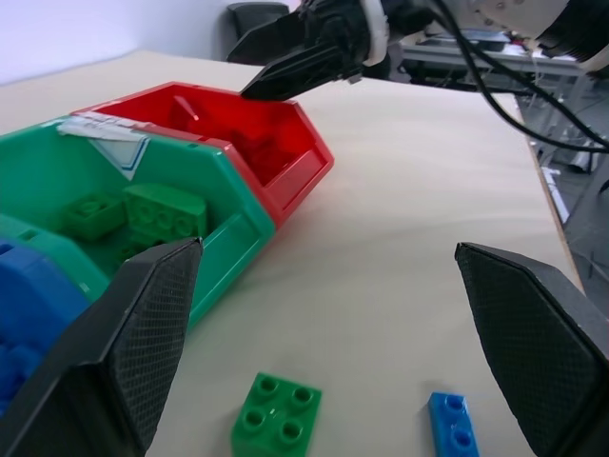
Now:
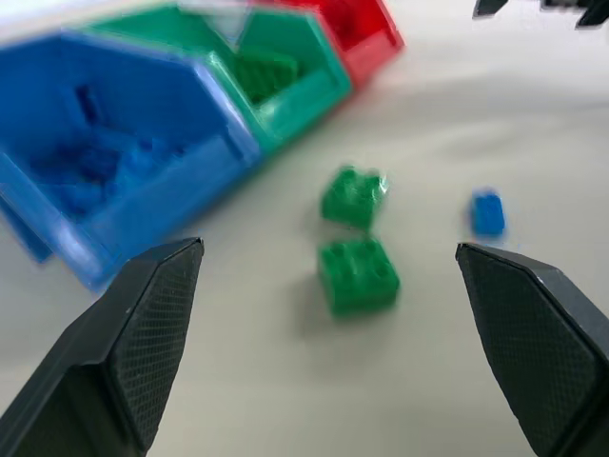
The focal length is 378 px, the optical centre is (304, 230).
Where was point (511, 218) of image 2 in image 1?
[480, 438]
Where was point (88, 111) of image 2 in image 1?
out of view
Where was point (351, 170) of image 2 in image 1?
[271, 380]
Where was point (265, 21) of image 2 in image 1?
[165, 152]
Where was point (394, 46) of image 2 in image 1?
[323, 164]
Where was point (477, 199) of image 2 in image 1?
[439, 406]
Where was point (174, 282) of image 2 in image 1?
on the gripper
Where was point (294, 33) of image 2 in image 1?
[200, 170]
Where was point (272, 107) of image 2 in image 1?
hidden
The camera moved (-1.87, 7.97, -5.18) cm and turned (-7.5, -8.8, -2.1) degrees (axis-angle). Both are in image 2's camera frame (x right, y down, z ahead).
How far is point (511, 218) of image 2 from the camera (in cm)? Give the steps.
Match in image 1: (480, 438)
Lens distortion: small
With the camera's turn undone = (480, 438) rotated by (7.5, 8.8, 2.1) degrees = (535, 399)
Shift in y = 399 − 218 = 181 px
Pixels from centre = 399 − 230 = 169 px
Depth = (focal length × move down − pixels from centre × move ahead) ÷ shift = (378 × 7.97 − 169 × (-5.18)) ÷ 181 = (3012.66 − (-875.42)) ÷ 181 = 3888.08 ÷ 181 = 21.5 cm
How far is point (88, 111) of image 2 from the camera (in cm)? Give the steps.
Match in image 1: out of view, so can't triangulate
Depth ≈ 26.3 cm
